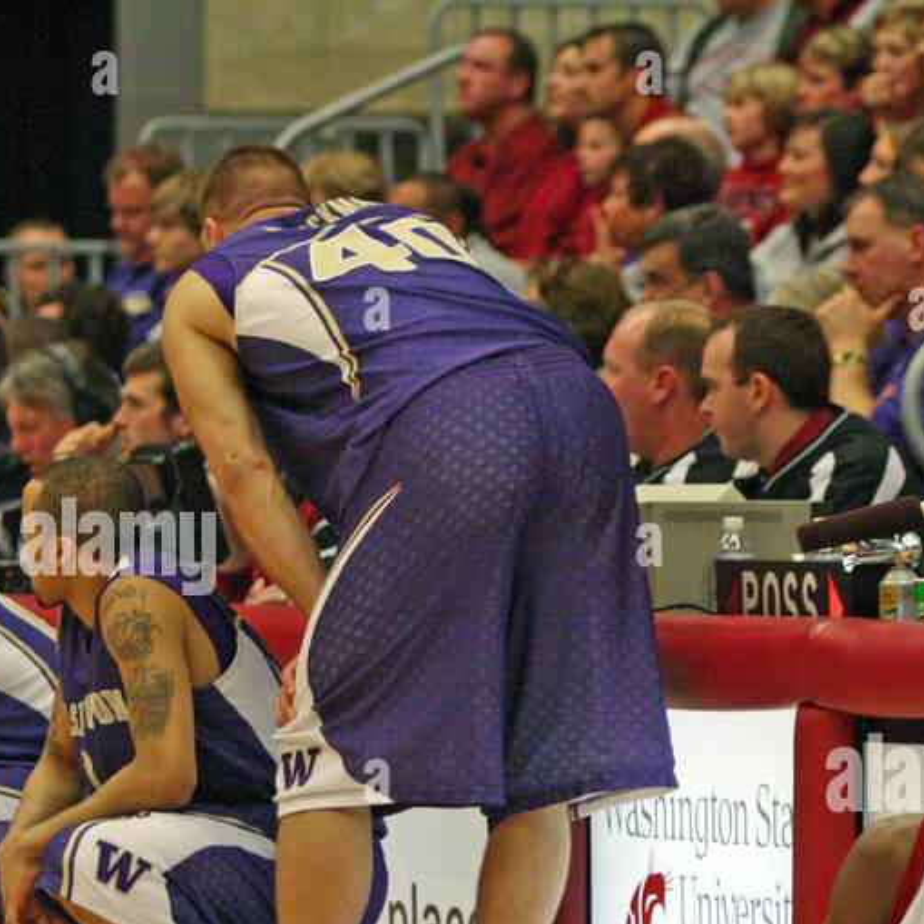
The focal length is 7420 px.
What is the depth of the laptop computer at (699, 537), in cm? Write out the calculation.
Edges: (639, 518), (810, 518)
Real span ≈ 35.2 cm
Span in the image = 810 - 639 = 171 px
Distance = focal length × real span / span in the image = 7420 × 35.2 / 171 = 1527.4 cm
